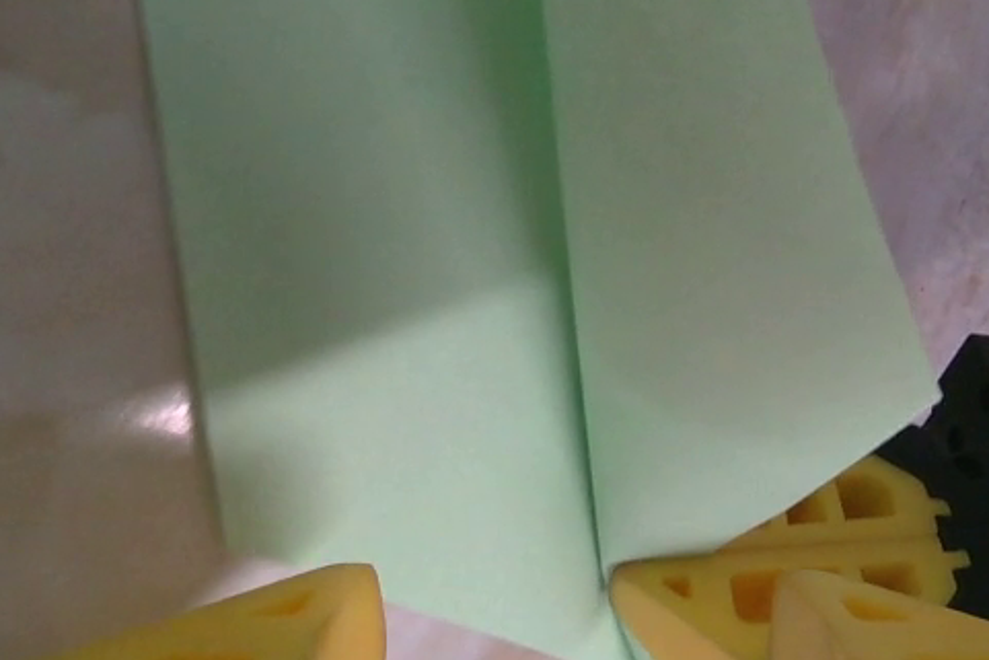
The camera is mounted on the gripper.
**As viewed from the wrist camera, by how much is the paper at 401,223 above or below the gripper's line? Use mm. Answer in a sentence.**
In the tool frame, the up-or-down offset from the tool line to the paper at 401,223 is 38 mm up.

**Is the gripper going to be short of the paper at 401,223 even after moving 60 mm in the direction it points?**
No

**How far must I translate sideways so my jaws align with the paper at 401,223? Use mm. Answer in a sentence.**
The lateral shift required before the jaws line up with the paper at 401,223 is 22 mm left.

